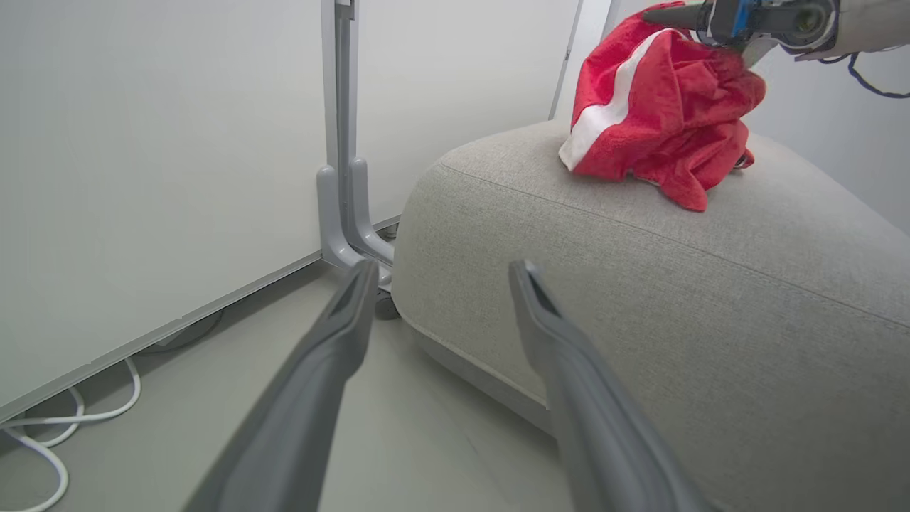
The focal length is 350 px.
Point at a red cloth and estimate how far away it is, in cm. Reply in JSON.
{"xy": [668, 93], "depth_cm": 28.3}
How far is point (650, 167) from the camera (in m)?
0.33
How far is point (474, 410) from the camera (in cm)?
49.9
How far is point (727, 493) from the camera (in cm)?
29.7
